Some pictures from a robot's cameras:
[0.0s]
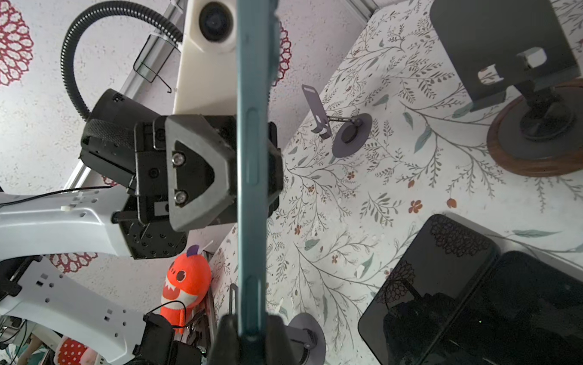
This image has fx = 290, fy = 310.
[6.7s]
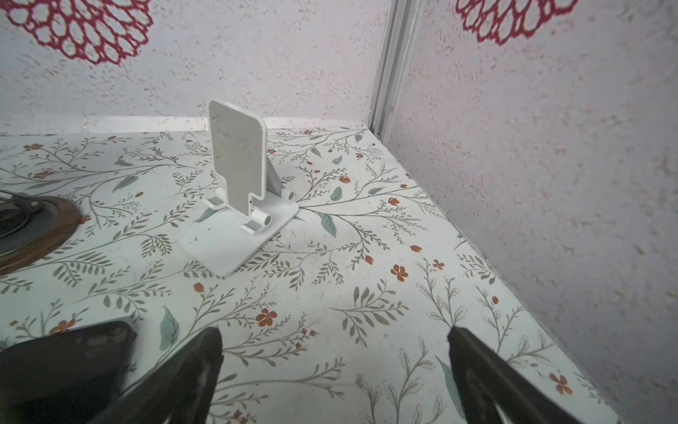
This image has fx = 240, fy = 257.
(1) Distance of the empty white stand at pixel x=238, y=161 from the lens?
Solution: approx. 20.4cm
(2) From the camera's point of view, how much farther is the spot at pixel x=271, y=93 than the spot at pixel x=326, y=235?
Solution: approx. 18.0cm
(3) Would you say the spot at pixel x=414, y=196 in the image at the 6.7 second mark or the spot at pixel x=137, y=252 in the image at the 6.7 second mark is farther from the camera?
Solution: the spot at pixel x=414, y=196 in the image at the 6.7 second mark
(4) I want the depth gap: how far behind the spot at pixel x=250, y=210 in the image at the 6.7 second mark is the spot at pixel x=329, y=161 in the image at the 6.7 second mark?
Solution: approx. 14.5cm
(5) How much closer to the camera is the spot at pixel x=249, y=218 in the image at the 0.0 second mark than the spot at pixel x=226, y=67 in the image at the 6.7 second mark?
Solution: 32.3cm
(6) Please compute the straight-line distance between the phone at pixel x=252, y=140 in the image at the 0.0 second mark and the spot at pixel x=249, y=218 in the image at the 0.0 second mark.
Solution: approx. 1.8cm
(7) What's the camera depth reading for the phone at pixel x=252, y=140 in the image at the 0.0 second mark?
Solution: approx. 6.5cm
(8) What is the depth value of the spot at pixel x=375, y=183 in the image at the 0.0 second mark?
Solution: approx. 42.6cm
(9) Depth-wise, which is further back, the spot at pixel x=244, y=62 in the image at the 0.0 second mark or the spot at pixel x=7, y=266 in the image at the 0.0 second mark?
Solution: the spot at pixel x=7, y=266 in the image at the 0.0 second mark
